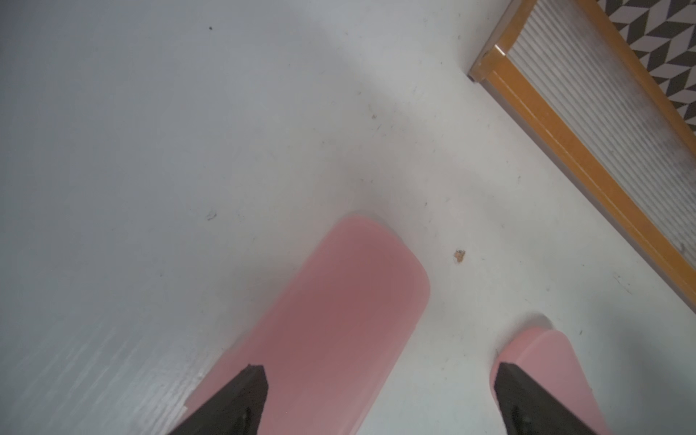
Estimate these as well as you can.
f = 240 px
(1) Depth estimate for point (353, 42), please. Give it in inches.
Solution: 7.4 in.
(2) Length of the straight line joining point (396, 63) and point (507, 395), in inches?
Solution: 8.4 in.
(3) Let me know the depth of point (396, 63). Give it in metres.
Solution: 0.197 m.
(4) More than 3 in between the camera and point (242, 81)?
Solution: Yep.
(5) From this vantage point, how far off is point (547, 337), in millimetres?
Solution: 210 mm.
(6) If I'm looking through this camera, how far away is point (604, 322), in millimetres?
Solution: 239 mm.
